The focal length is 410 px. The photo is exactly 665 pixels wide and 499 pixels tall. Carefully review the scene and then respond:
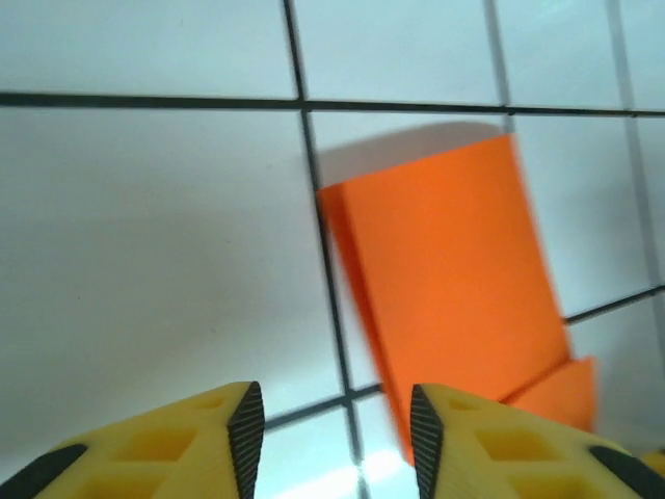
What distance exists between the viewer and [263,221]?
0.129 meters

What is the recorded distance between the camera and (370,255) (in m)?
0.146

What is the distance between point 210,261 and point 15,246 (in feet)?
0.156

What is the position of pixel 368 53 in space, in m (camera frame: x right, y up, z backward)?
(0.014, 0.073, -0.151)

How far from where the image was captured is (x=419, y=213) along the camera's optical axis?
156 millimetres

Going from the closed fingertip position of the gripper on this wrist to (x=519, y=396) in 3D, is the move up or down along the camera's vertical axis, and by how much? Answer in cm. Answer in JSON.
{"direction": "down", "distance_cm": 2.6}

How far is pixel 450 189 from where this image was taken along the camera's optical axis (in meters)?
0.163

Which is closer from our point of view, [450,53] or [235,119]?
[235,119]

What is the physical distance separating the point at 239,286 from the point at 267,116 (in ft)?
0.180

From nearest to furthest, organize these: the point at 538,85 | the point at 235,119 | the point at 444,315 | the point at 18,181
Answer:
the point at 18,181 < the point at 235,119 < the point at 444,315 < the point at 538,85

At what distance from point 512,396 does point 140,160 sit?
166mm

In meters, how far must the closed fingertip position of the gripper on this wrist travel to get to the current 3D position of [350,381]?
0.047

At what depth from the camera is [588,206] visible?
0.670 feet

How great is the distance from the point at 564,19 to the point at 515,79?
0.055m

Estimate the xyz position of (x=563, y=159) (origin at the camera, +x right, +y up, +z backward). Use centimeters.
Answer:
(11.3, 4.5, -19.8)

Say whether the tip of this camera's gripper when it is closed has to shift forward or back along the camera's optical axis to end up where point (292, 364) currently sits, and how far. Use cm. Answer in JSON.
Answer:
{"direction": "forward", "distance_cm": 3.7}

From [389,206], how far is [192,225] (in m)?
0.069

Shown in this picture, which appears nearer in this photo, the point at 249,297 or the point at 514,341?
the point at 249,297

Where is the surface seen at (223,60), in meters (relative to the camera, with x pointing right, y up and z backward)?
(-0.033, 0.059, -0.127)

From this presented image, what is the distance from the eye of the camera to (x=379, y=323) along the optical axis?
14.6cm

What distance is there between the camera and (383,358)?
14.6 cm

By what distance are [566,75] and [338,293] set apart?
16.7 cm

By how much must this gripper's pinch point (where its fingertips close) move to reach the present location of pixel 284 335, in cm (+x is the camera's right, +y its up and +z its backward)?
(-1.6, 0.8, -3.6)

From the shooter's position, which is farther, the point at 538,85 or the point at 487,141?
the point at 538,85

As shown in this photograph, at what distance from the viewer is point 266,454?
0.125 metres

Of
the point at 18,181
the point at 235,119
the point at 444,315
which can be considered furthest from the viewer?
the point at 444,315

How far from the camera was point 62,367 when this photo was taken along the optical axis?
10.3 cm
